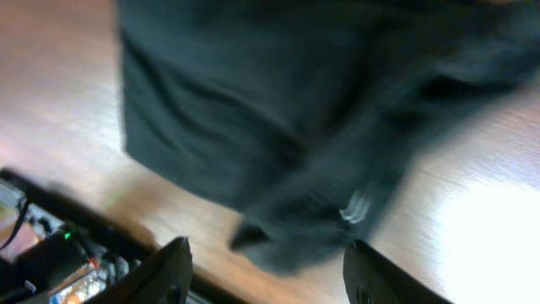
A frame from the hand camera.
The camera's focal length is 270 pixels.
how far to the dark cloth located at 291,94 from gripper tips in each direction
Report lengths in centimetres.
Move the gripper 1.7 centimetres to the right, 2.5 centimetres up and 13.1 centimetres forward.

